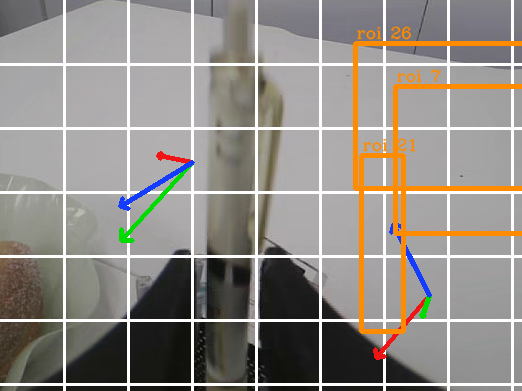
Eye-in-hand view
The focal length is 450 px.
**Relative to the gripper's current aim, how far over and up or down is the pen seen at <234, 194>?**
0.2 cm to the right, 2.6 cm up

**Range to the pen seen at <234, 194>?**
10.0 cm

